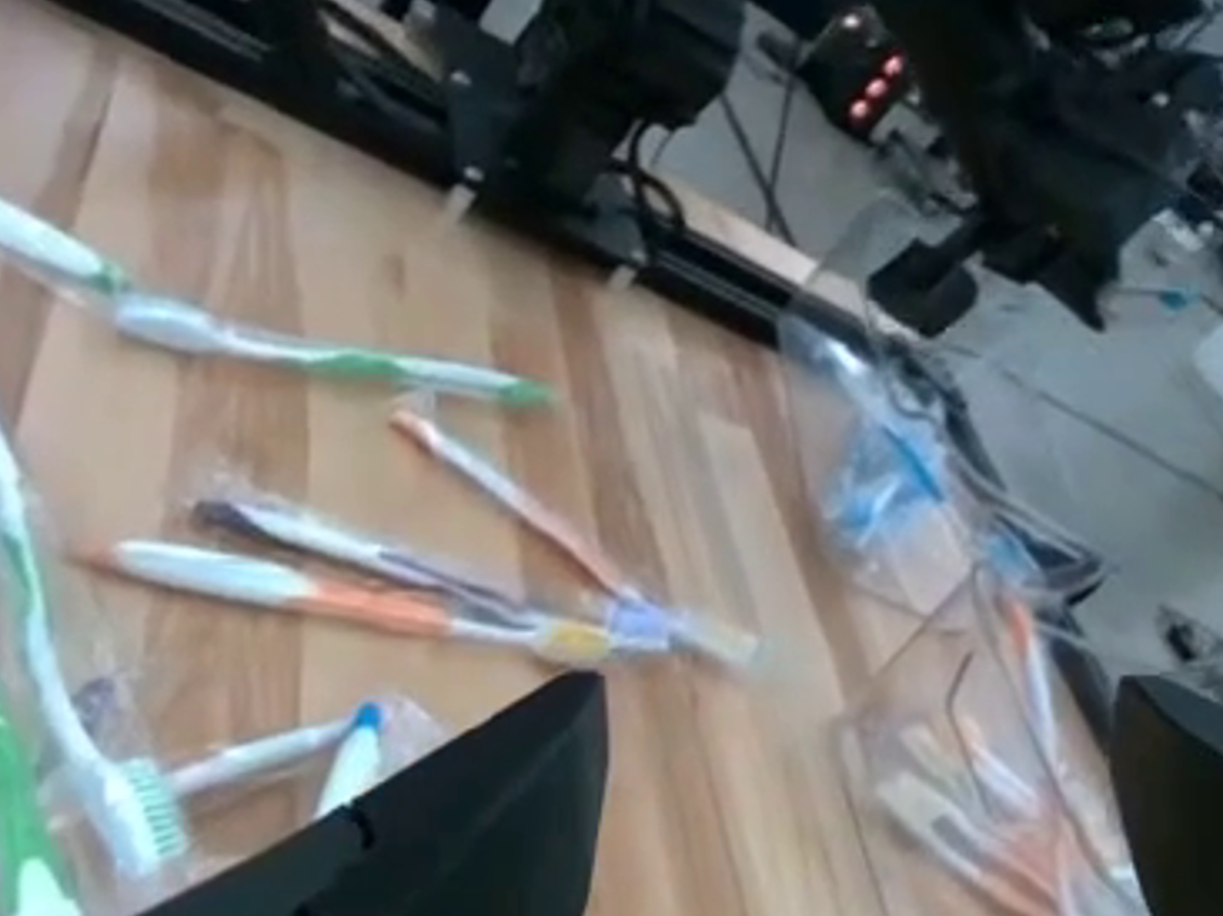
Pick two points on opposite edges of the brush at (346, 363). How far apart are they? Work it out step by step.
Actual span ≈ 18.3 cm
Edge pixels: (112, 311), (536, 406)
Apparent span = √((536 - 112)² + (406 - 311)²) = 435 px
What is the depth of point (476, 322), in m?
0.535
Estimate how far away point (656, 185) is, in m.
0.708
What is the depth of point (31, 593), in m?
0.280
